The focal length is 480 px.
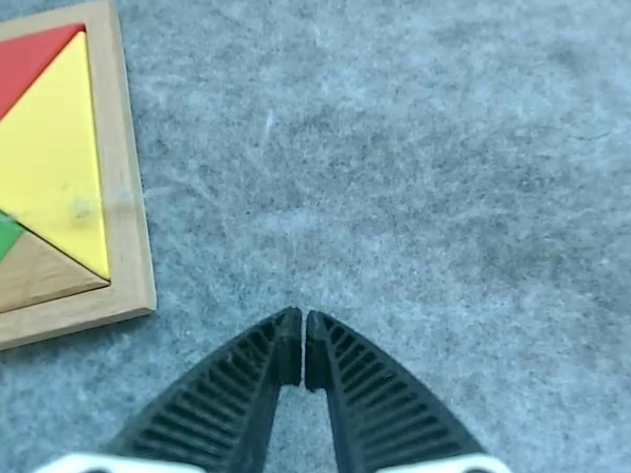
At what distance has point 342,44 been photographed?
0.173m

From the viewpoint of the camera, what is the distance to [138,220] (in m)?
0.154

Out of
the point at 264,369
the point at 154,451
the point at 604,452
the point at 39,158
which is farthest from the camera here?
the point at 39,158

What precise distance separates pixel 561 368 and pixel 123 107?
0.163 m

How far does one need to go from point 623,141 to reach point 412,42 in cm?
7.8

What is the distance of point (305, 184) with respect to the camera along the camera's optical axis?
15.9 centimetres

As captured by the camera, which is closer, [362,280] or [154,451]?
[154,451]

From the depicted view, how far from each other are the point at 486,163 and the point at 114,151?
123 millimetres

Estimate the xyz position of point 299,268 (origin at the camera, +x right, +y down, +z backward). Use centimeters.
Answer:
(-0.5, 1.0, -15.2)

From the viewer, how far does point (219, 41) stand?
0.587 ft

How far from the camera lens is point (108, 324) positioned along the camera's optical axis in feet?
0.501

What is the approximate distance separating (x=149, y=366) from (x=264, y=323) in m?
0.049

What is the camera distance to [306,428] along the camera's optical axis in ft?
0.458

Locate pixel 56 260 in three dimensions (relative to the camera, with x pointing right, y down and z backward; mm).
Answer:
(-80, 8, -151)

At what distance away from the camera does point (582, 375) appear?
0.447 ft

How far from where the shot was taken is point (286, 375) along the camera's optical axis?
117 mm

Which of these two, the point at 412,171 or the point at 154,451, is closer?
the point at 154,451

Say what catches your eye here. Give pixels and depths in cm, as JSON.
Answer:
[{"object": "tray", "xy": [129, 189], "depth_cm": 15.6}]
